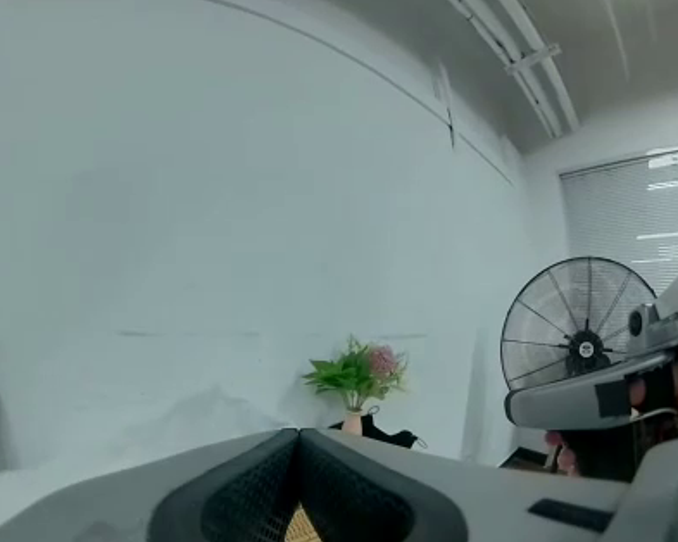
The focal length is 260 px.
Could you check which is nearer to the camera, the spot at x=152, y=449 or the spot at x=477, y=423?
Answer: It looks like the spot at x=152, y=449 is nearer.
How much distance lies between the spot at x=477, y=423 and the spot at x=414, y=278, point to point?
Answer: Around 961 millimetres, point to point.
Next: the spot at x=461, y=151 or the spot at x=128, y=147, which is closer to the camera?
Answer: That would be the spot at x=128, y=147.
Can you tell how far the spot at x=516, y=185 is from the camera?
Answer: It's about 2007 millimetres away.
